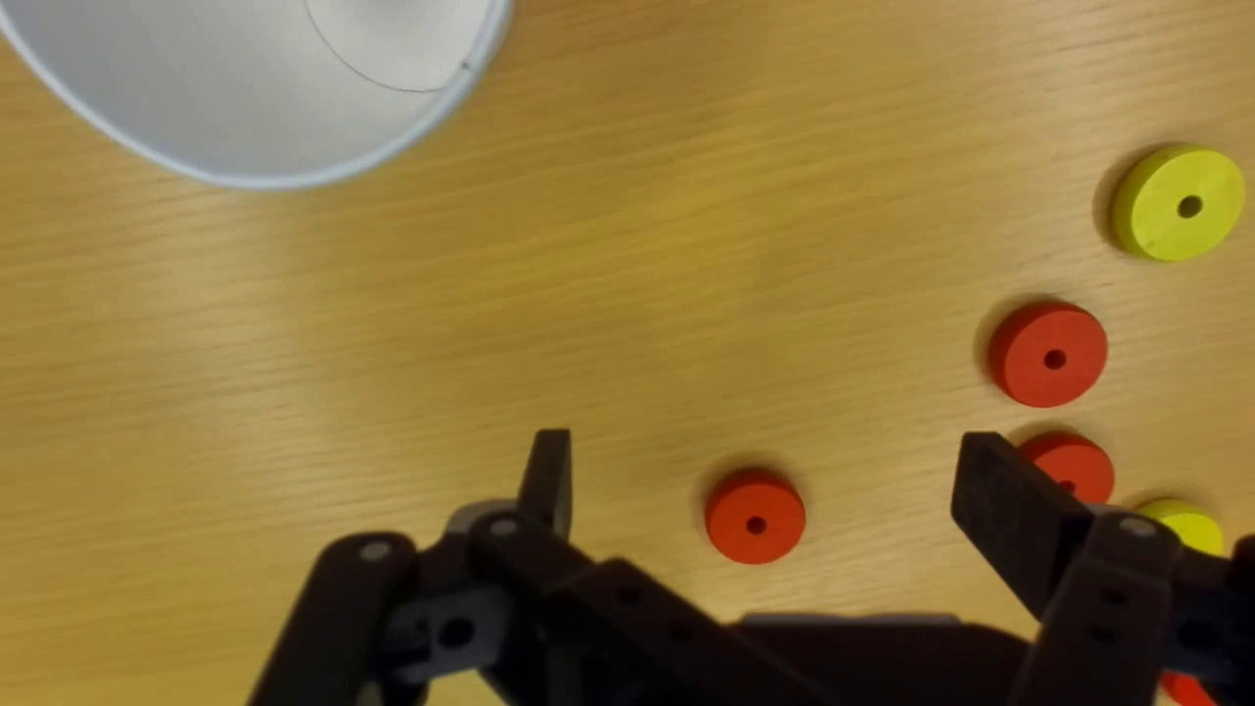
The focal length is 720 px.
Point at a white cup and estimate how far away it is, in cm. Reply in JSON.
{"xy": [245, 148], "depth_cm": 13.6}
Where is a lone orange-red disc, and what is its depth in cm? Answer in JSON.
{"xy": [755, 520], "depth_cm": 27.1}
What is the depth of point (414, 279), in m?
0.24
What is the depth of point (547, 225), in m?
0.23
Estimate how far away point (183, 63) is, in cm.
14.8
